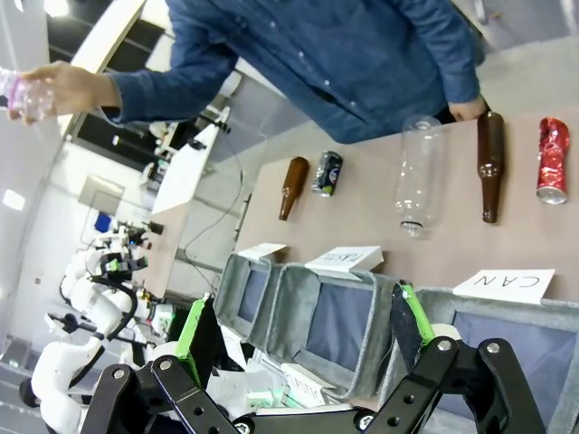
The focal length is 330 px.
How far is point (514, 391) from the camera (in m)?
0.07
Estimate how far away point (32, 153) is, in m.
3.57
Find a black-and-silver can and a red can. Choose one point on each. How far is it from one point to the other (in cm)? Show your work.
Black-and-silver can: pixel (327, 173), depth ≈ 82.9 cm
Red can: pixel (551, 159), depth ≈ 37.0 cm
Offset across the image ≈ 29.0 cm
Depth offset = 82.9 − 37.0 = 45.9 cm
Straight-line distance = √(offset across the image² + depth offset²) = √(29.0² + 45.9²) = 54.3 cm
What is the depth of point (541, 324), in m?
0.34
